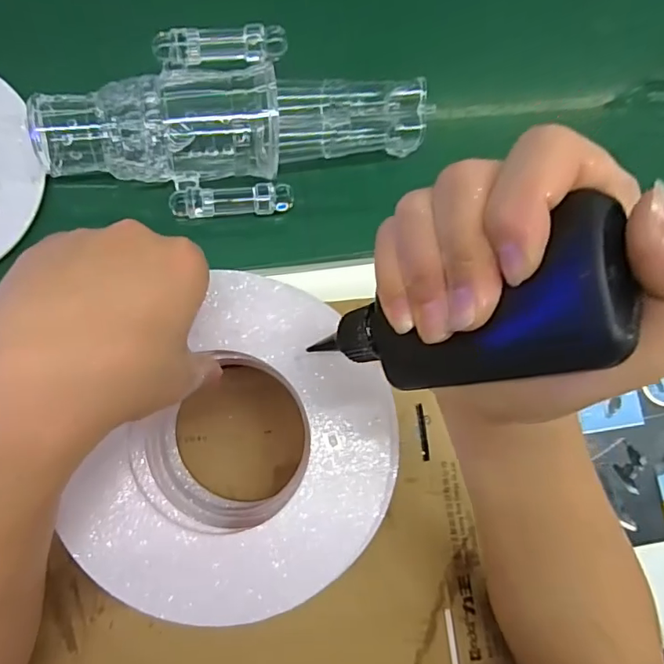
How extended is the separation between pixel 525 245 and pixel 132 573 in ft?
0.772

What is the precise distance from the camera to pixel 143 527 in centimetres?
25.2

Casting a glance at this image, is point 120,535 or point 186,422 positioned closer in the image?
point 120,535

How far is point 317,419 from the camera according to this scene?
0.290m

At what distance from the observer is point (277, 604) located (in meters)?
0.261

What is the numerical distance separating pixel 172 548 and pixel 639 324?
0.748ft

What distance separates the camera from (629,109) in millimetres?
608

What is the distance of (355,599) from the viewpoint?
36.5 centimetres

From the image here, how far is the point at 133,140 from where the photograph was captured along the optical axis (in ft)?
1.208

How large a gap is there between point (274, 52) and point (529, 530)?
367mm

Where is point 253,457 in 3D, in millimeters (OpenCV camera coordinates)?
(-60, 95, 370)

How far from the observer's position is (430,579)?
0.380 meters

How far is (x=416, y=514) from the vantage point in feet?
1.278

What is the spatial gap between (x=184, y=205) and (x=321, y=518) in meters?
0.264

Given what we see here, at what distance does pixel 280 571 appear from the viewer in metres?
0.264

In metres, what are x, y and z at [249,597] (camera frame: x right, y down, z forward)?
(-0.045, 0.144, 0.257)

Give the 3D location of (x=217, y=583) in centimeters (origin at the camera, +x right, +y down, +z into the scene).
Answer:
(-6.2, 13.6, 25.4)

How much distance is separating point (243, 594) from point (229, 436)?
13.2 centimetres

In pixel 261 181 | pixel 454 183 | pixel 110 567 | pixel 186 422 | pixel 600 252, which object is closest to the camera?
pixel 600 252

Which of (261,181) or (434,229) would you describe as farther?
(261,181)

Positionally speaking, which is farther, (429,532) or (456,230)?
(429,532)

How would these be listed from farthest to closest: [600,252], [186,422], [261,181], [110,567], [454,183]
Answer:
[261,181], [186,422], [110,567], [454,183], [600,252]

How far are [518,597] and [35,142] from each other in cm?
43.2
